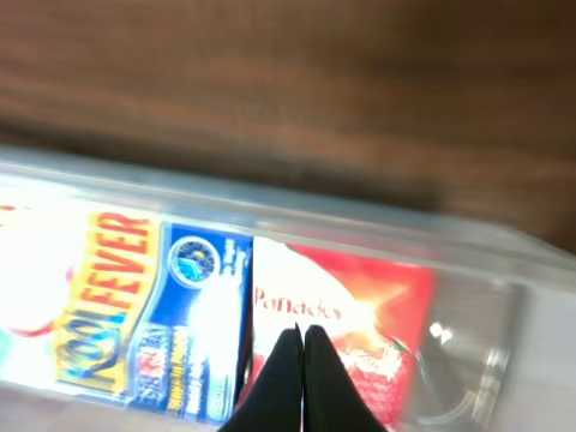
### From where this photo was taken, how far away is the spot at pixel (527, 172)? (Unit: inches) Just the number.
6.5

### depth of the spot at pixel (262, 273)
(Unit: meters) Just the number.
0.152

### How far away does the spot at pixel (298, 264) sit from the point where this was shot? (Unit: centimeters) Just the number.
14.8

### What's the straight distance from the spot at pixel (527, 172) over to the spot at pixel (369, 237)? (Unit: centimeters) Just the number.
7.5

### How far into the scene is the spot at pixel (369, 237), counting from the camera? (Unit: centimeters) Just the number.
18.2

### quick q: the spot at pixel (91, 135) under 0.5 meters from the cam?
Yes

